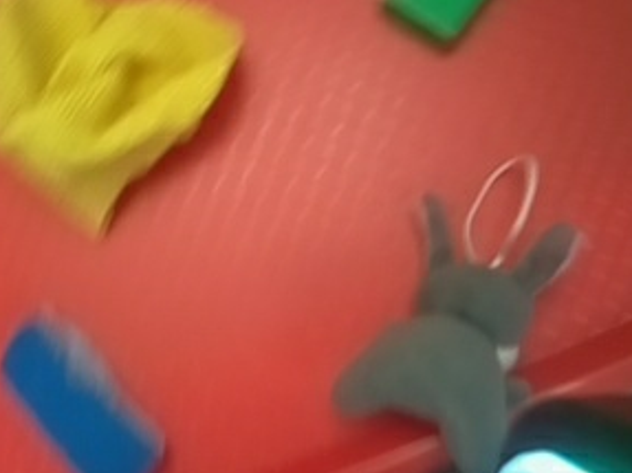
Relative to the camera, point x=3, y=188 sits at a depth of 278 mm.
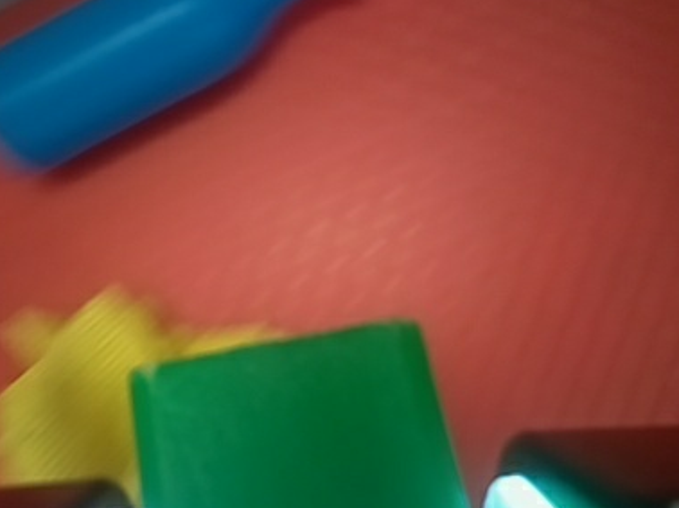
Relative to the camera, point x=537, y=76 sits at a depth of 175 mm.
